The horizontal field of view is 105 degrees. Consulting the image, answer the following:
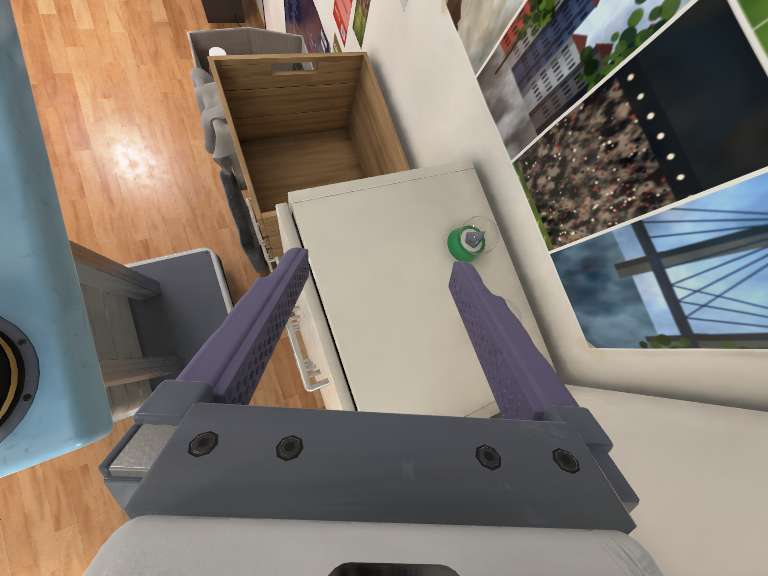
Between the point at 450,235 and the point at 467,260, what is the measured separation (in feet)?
0.141

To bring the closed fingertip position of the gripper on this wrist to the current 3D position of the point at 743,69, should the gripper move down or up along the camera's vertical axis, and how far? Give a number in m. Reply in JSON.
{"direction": "up", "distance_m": 0.144}

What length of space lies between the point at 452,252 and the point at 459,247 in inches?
0.60

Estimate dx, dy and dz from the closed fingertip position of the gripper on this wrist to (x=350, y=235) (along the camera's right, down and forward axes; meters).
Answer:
(-0.042, -0.057, 0.215)

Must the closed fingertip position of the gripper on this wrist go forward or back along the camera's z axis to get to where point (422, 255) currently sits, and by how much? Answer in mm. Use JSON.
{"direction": "forward", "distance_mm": 238}

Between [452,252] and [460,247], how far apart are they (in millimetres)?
17

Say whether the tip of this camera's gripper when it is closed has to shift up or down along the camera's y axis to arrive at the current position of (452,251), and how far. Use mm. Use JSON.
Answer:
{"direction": "up", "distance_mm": 40}

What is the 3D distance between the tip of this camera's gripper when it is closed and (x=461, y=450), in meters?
0.121

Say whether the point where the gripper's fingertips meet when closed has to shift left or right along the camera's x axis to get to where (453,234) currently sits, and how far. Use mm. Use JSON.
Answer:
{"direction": "right", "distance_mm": 100}

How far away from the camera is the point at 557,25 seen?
310 millimetres

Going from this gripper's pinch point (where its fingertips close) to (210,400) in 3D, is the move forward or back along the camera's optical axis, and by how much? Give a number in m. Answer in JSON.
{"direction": "back", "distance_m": 0.095}

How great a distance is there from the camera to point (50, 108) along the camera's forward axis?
1.361 metres

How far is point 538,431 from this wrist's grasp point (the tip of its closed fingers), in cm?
11.9

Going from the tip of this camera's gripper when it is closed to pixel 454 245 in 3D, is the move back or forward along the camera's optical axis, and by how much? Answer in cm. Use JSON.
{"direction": "forward", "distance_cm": 24.1}

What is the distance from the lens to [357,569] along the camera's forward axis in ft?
0.127

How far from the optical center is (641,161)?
27.8cm

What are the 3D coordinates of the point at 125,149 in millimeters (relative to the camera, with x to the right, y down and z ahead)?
(-1245, -667, 1414)

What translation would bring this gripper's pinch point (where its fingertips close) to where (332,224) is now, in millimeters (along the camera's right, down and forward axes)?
(-65, -71, 212)

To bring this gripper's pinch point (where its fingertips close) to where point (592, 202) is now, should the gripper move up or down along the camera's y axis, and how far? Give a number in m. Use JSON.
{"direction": "up", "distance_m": 0.084}

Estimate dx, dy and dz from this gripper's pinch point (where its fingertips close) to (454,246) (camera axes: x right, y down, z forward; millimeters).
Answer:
(100, -47, 241)
